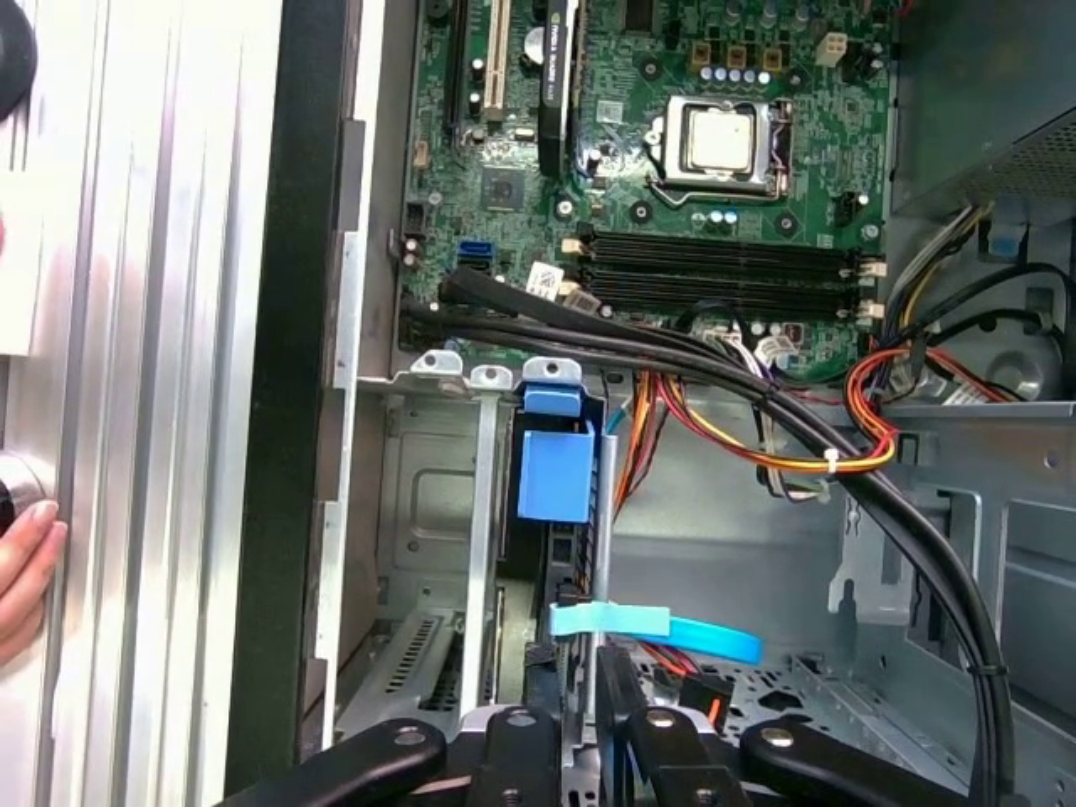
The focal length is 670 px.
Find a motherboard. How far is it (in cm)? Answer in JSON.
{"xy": [644, 160], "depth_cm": 33.9}
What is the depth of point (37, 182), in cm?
35.2
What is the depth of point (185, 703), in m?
0.35
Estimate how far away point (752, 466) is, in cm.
35.5
